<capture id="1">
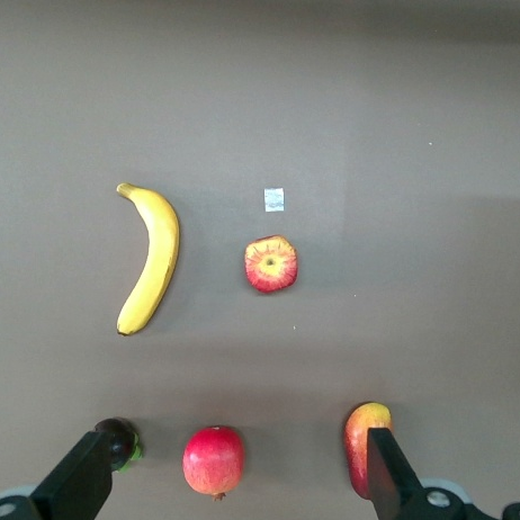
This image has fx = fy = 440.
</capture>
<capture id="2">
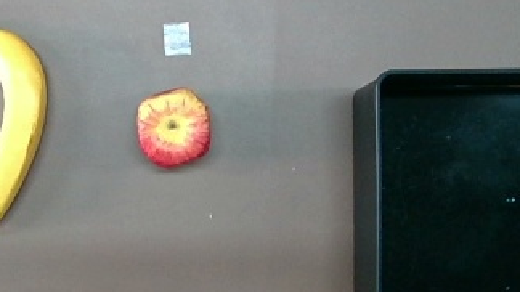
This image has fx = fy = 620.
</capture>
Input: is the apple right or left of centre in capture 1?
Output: right
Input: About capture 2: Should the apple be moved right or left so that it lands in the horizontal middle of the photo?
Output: right
